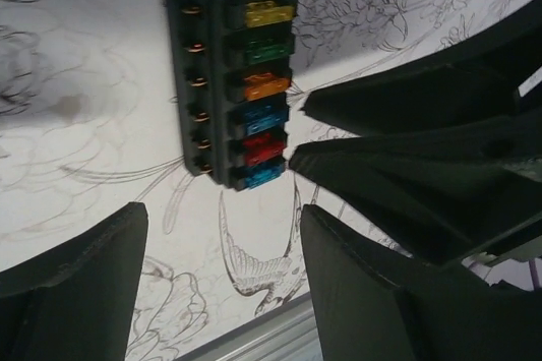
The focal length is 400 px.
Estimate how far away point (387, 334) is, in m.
0.07
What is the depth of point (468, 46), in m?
0.17
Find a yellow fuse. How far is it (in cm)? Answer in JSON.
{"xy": [263, 13], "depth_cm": 14.6}
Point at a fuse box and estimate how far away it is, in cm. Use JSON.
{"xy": [232, 11], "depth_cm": 14.4}
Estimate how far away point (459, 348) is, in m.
0.06
